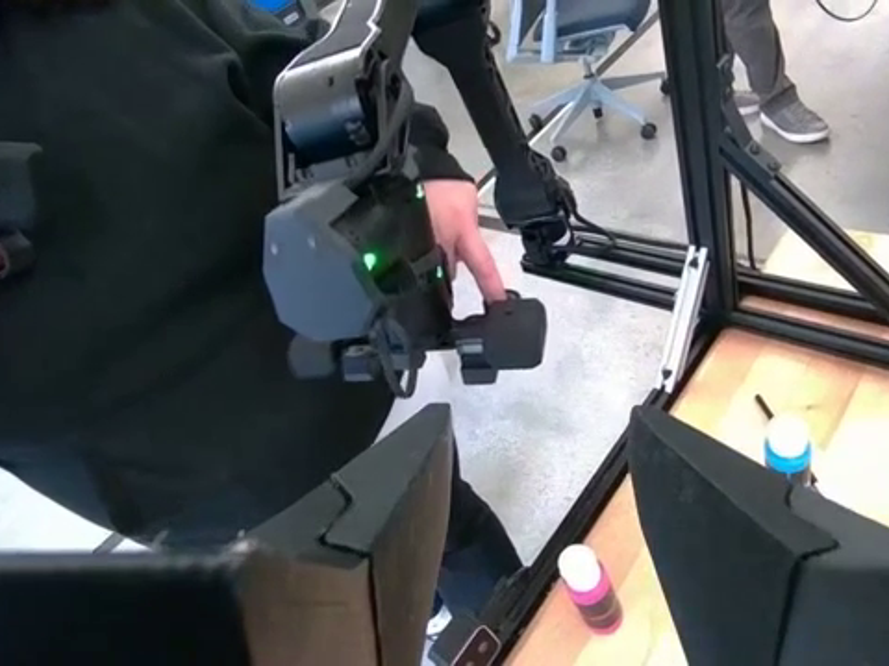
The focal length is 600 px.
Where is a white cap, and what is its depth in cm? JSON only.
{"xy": [576, 557], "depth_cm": 43.3}
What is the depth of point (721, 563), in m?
0.073
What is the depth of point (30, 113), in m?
0.374
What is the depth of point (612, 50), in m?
2.771
